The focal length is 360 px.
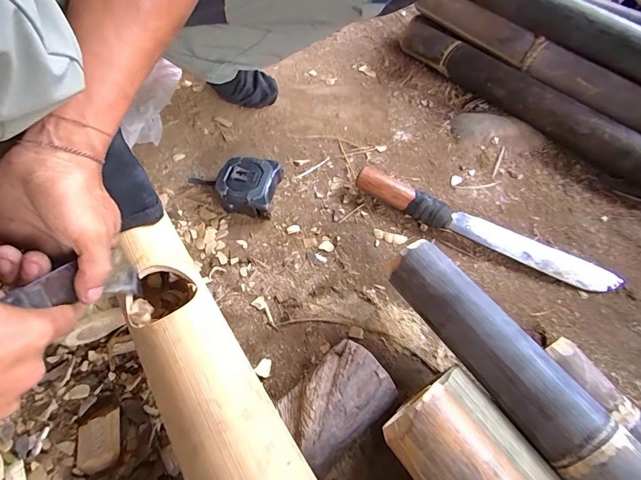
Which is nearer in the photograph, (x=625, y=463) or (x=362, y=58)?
(x=625, y=463)

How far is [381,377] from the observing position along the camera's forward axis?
342mm

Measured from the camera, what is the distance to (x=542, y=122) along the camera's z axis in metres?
0.57

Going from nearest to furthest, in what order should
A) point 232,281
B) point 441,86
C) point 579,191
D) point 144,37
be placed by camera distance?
point 144,37, point 232,281, point 579,191, point 441,86

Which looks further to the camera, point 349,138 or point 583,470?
point 349,138

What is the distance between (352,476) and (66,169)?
0.35 meters

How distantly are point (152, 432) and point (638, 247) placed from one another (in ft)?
2.06

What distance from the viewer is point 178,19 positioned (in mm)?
283

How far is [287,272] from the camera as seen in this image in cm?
46.7

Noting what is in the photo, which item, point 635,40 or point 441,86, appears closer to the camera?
point 635,40

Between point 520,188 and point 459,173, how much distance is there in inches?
3.51

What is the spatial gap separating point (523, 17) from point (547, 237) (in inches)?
14.02

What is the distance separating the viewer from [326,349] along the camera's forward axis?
1.356ft

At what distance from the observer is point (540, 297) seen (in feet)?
1.48

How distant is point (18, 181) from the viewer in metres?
0.25

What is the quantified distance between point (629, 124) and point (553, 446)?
491 millimetres

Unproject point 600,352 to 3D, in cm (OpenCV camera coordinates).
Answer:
(31.0, 12.4, 41.0)

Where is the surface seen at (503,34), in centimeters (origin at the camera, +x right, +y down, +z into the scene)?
(30.2, -34.1, 59.1)

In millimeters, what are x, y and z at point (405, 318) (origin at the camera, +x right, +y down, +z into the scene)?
(100, 91, 430)

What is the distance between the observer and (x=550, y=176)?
0.56 metres

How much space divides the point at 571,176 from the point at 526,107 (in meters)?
0.13

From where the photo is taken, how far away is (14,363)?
204mm

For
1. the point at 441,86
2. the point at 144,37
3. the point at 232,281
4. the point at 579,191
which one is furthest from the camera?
the point at 441,86
